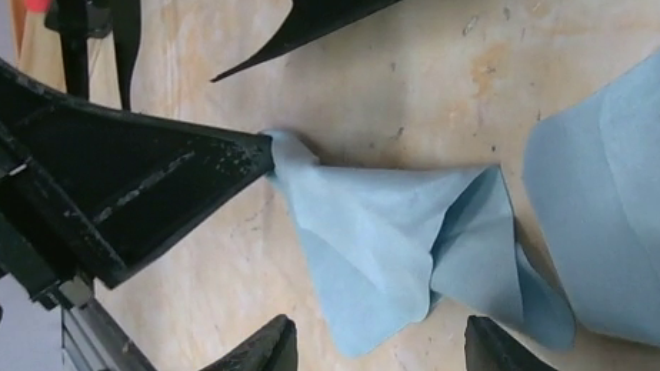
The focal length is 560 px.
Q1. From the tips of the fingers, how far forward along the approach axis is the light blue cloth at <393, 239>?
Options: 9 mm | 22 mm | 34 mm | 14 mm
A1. 34 mm

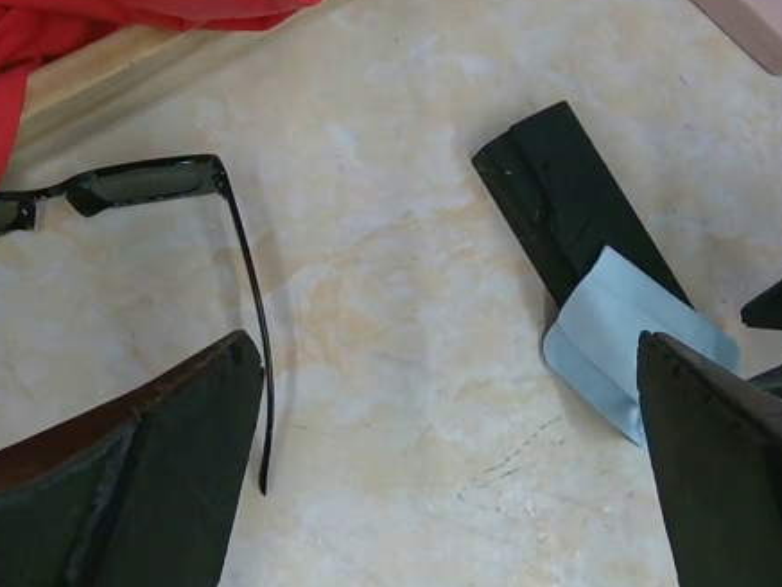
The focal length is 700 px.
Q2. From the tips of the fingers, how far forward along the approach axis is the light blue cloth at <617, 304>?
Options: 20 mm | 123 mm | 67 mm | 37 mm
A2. 123 mm

